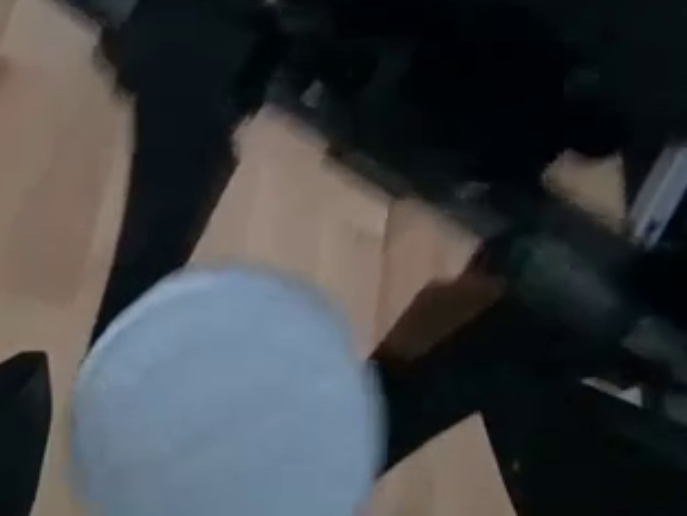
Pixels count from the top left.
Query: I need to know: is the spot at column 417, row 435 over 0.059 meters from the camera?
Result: yep
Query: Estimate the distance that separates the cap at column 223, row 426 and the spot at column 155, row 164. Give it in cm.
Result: about 5.7 centimeters
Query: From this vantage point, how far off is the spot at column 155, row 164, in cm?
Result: about 13.1 centimeters
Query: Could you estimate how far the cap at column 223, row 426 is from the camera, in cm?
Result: about 9.6 centimeters
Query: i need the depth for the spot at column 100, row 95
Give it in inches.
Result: about 17.8 inches
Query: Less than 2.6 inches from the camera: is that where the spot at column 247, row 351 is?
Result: nope
